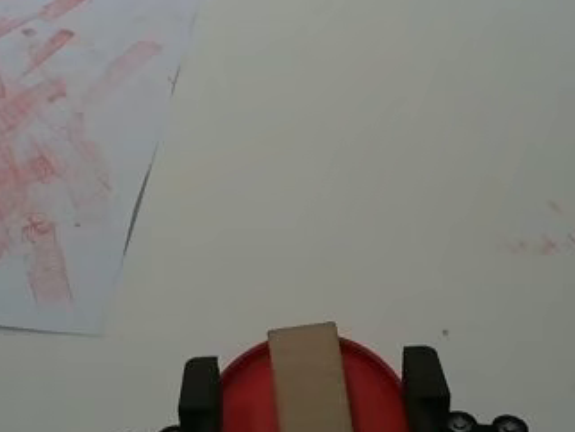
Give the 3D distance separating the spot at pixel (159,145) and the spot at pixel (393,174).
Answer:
92 millimetres.
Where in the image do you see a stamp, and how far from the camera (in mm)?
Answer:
(320,422), 159 millimetres
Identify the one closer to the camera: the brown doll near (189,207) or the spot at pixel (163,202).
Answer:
Not in frame.
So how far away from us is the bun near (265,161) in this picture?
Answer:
No bun in view.
